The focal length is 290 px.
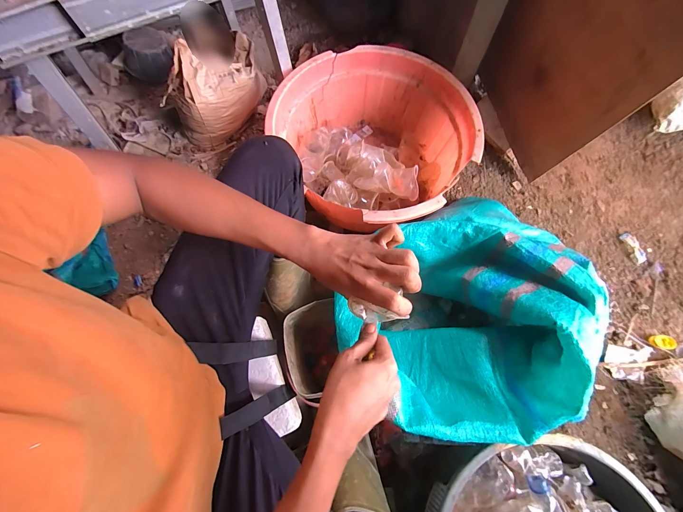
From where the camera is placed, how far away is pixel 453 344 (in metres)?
0.628

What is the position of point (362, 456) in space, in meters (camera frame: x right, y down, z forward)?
(0.042, 0.399, 0.577)

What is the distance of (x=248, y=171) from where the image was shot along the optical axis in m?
0.469

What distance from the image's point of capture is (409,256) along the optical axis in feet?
0.968

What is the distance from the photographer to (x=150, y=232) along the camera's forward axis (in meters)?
0.949

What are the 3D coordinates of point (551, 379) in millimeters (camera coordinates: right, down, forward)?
(399, 236, 551)

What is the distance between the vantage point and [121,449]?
230mm

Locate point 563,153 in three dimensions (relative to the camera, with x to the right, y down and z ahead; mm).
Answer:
(622, -288, 813)

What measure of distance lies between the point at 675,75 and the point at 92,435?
0.989 meters

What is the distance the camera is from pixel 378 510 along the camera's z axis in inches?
18.20

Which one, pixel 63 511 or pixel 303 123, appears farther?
pixel 303 123

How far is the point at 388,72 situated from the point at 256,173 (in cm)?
65.4

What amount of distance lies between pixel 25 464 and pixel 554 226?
3.887ft

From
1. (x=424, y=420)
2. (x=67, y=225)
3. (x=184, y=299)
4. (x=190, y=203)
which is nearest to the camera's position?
(x=67, y=225)

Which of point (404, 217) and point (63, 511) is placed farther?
point (404, 217)

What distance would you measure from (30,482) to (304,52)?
1361 mm

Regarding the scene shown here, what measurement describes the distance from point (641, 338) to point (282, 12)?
1.890 m

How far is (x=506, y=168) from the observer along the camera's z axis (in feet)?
3.346

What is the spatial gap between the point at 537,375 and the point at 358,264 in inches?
19.63

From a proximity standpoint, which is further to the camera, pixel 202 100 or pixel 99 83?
pixel 99 83

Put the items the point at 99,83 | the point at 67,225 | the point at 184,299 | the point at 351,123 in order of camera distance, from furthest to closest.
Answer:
1. the point at 99,83
2. the point at 351,123
3. the point at 184,299
4. the point at 67,225

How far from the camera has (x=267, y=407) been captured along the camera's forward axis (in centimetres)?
48.8

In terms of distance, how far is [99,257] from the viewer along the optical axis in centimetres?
89.3
